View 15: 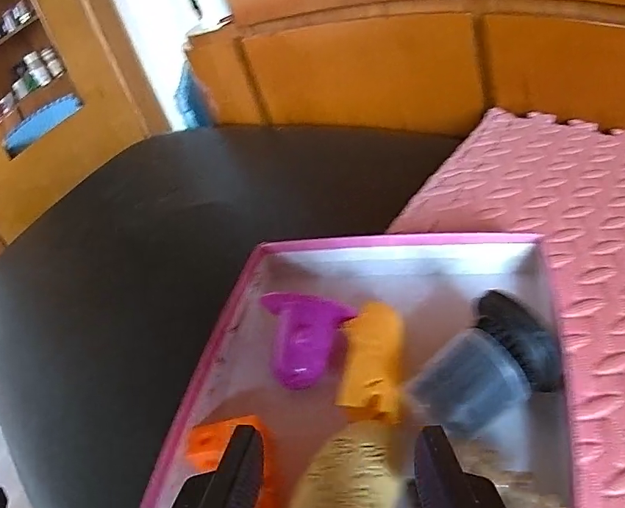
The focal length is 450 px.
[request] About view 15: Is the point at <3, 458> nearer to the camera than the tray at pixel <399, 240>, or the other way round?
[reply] the tray at pixel <399, 240>
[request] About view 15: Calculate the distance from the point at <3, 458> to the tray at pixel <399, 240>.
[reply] 144.6 cm
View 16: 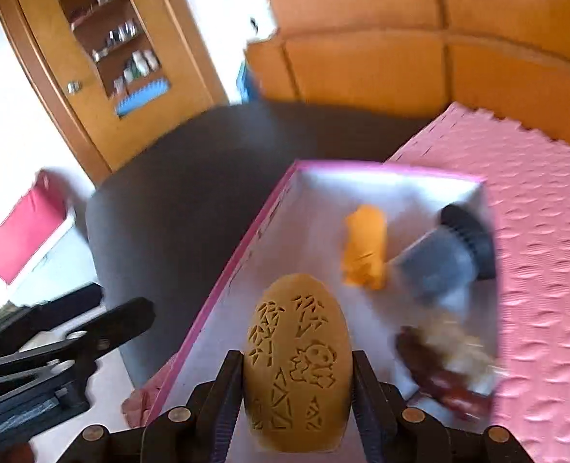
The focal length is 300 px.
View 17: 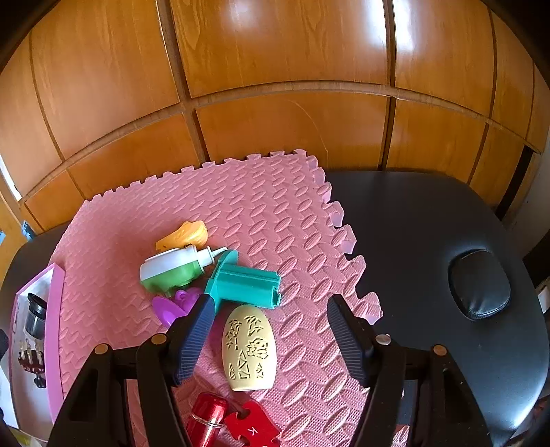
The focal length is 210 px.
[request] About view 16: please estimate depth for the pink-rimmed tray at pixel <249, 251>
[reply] 24.4 cm
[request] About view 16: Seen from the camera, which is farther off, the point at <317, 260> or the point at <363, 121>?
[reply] the point at <363, 121>
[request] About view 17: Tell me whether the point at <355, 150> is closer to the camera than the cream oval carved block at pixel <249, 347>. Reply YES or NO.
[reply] NO
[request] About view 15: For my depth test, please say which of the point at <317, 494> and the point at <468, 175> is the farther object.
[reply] the point at <468, 175>
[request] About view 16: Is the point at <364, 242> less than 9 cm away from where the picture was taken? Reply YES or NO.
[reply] NO
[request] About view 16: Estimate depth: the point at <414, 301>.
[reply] 18.4 cm
